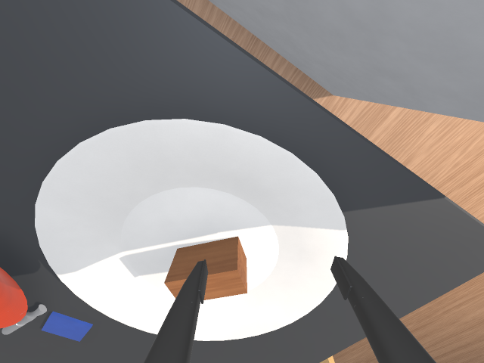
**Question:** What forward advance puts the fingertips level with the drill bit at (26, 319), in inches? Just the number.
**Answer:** 1.7

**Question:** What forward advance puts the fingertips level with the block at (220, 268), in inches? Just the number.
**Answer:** 0.7

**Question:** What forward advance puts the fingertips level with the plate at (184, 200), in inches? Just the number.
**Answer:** 2.0

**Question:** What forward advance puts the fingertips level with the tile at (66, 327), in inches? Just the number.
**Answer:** 1.9

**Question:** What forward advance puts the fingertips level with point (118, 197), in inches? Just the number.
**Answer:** 1.9

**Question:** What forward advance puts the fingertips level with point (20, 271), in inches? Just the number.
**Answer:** 2.1

